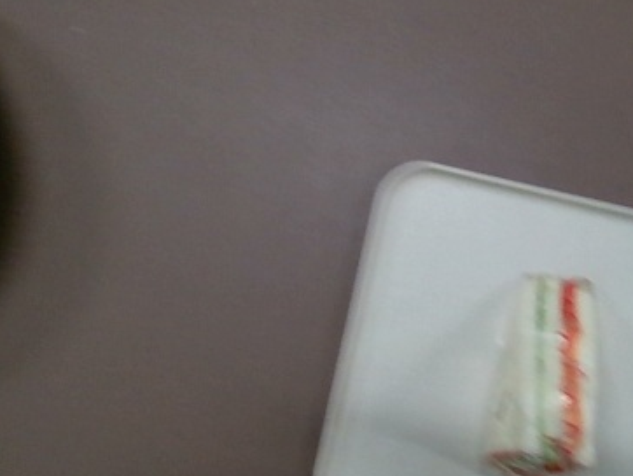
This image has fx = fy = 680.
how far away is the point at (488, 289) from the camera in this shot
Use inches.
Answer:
Looks like 18.6 in.
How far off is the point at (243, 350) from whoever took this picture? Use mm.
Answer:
Estimated at 503 mm.
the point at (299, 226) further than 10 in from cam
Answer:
yep
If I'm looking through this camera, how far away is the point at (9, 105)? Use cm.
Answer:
Its depth is about 53.7 cm.
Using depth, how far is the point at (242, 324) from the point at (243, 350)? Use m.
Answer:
Approximately 0.019 m.
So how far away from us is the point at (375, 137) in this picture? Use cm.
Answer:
It's roughly 49.2 cm from the lens.
